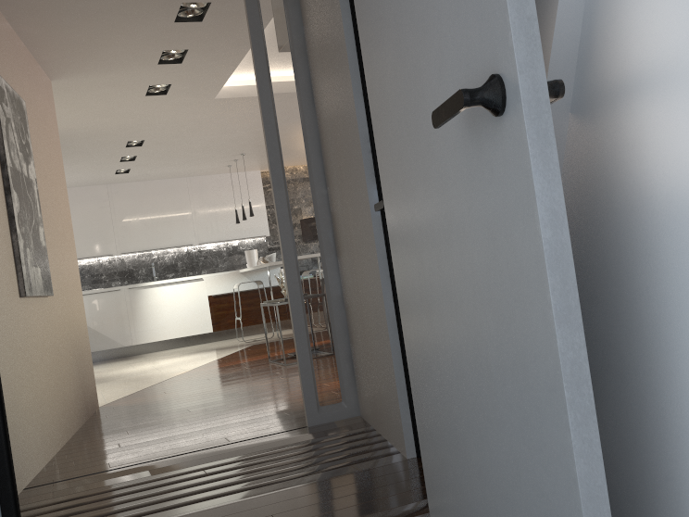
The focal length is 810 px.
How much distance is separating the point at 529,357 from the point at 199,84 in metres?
6.26

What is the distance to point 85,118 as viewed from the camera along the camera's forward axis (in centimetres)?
772

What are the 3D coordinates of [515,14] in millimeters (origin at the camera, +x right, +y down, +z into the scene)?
(229, -326, 1077)

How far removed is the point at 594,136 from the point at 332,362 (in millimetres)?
3056

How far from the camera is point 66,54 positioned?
5731mm

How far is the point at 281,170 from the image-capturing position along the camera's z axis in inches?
163

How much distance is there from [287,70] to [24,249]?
165cm

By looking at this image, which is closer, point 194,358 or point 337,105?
point 337,105

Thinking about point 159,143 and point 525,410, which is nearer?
point 525,410

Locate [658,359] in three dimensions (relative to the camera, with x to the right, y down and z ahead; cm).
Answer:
(46, 15, 116)

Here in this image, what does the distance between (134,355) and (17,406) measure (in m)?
8.10

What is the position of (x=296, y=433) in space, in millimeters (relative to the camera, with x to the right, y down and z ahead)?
(-232, 853, 4001)

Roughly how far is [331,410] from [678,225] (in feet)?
10.7

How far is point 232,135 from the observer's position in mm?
9590

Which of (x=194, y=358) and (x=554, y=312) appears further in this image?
(x=194, y=358)

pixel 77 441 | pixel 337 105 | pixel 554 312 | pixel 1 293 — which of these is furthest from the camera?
pixel 77 441

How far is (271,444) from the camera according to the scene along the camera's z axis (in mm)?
3825

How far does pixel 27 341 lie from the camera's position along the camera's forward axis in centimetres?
421

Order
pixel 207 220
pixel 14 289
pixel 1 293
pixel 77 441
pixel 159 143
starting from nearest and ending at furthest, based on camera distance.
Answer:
1. pixel 1 293
2. pixel 14 289
3. pixel 77 441
4. pixel 159 143
5. pixel 207 220

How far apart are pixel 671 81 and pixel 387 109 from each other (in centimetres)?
87

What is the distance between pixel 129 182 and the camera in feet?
39.9

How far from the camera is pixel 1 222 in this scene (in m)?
4.04

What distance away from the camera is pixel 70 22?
512cm
